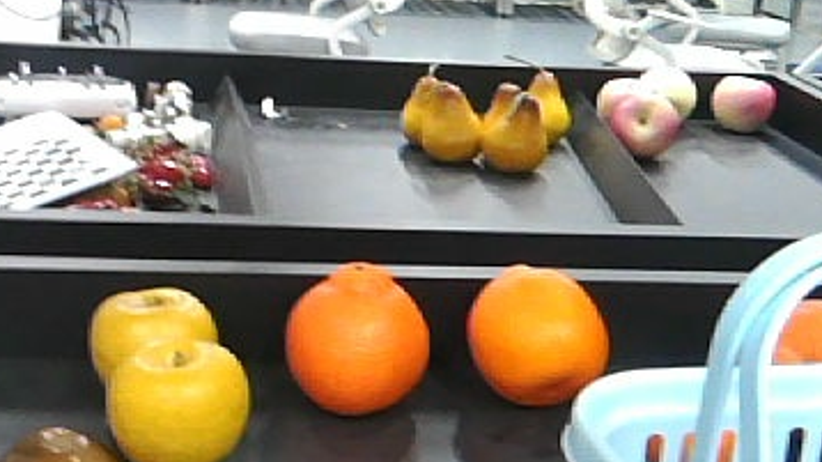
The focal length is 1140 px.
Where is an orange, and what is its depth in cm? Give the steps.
Pixel: (357, 336)
Edges: (313, 285), (399, 399)
Size in the image = sqrt((399 - 313)^2 + (399 - 285)^2) = 143 px
Actual size ≈ 9.1 cm
Distance from the camera = focal length * actual size / size in the image = 1140 * 9.1 / 143 = 72.5 cm
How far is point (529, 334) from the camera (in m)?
0.724
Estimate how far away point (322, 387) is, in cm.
71.5
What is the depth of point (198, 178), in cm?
117.1
